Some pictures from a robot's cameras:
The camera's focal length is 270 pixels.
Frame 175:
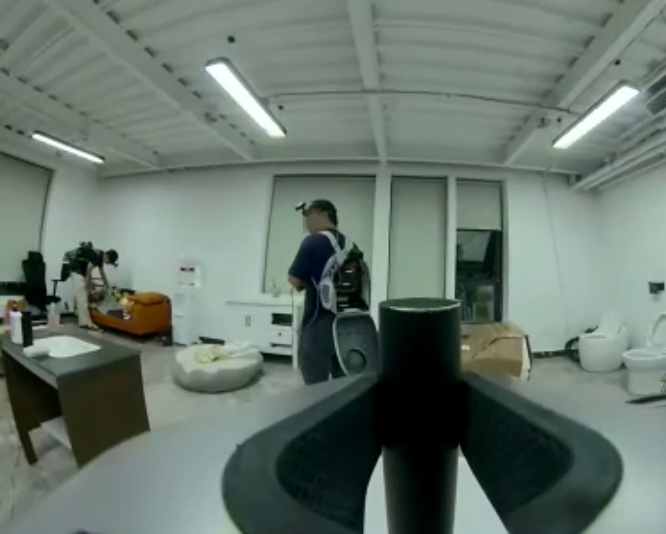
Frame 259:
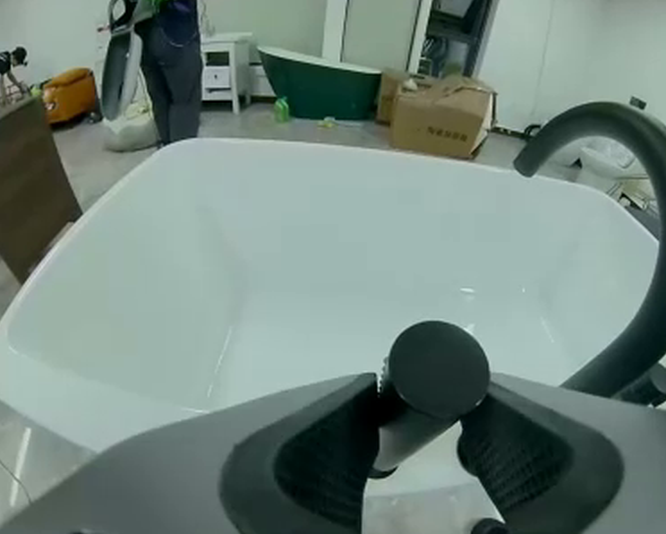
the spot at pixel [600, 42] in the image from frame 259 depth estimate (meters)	1.59
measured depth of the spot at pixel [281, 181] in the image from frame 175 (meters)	4.08
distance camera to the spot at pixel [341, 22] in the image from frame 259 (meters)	2.39
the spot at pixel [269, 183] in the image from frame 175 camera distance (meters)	4.01
